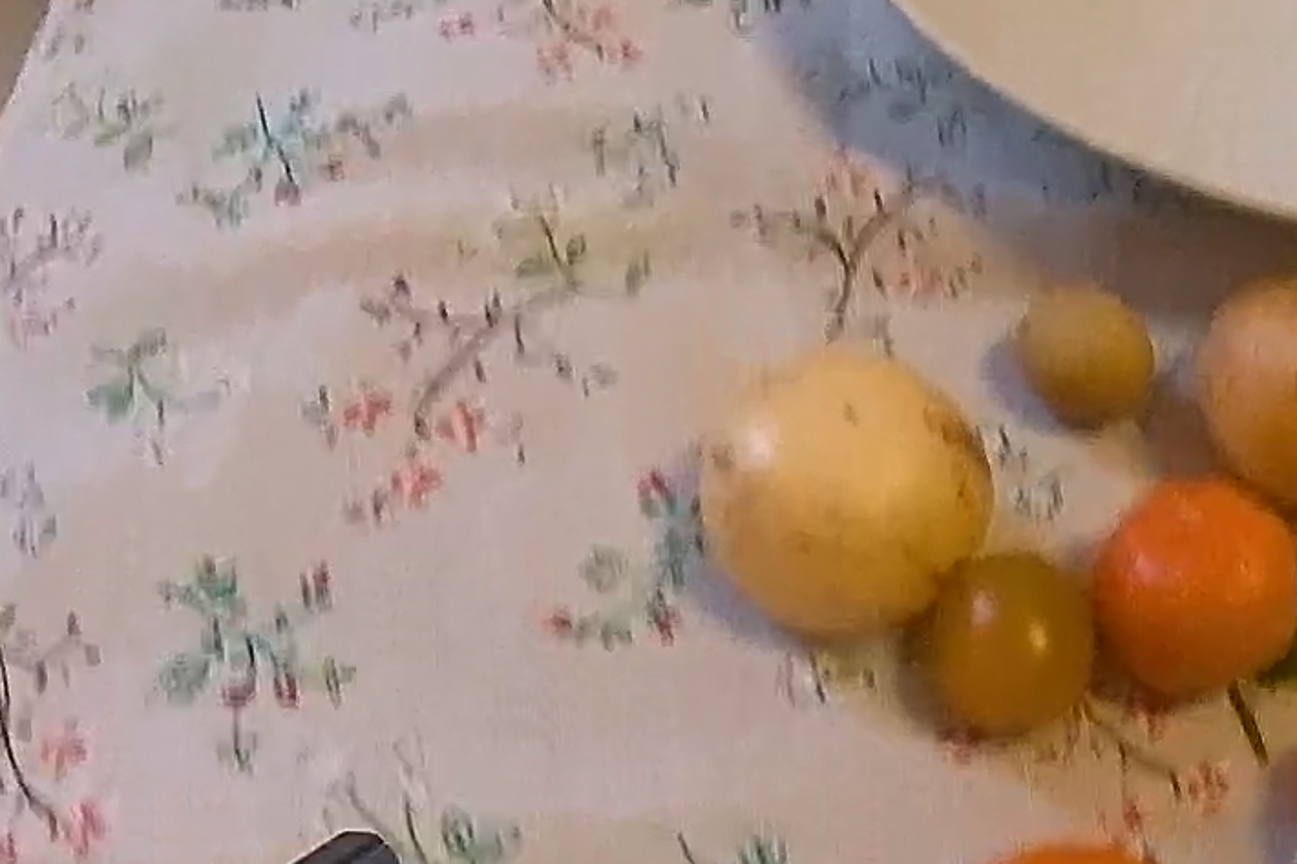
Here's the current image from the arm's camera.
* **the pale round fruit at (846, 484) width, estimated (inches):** 1.9
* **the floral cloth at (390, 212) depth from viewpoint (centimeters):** 28.5
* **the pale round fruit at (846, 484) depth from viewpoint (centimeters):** 22.5
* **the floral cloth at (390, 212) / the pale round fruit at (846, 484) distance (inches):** 5.2
